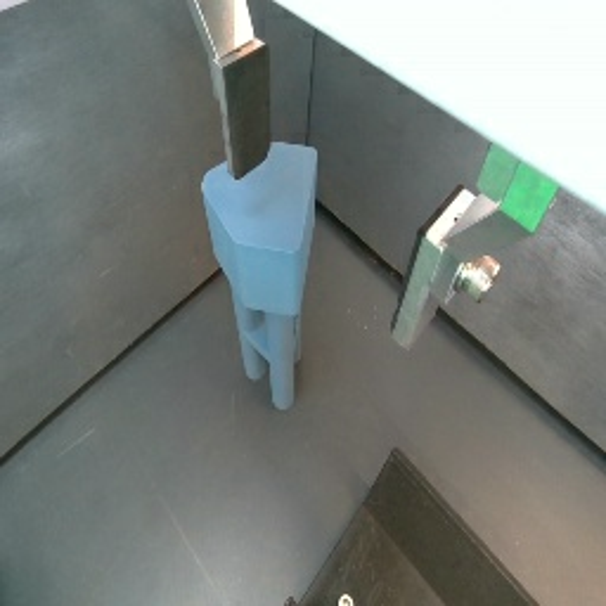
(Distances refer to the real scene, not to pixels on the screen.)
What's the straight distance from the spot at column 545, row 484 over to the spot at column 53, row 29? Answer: 454 mm
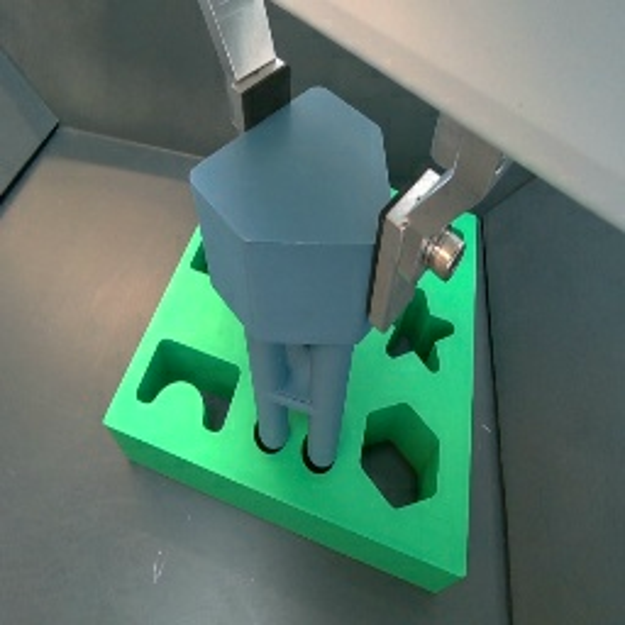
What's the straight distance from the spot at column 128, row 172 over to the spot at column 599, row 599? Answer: 481 mm
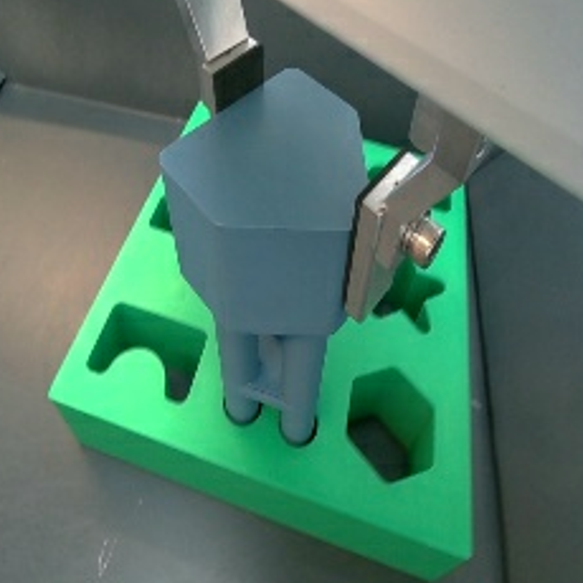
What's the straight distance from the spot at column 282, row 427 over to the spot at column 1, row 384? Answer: 202 mm
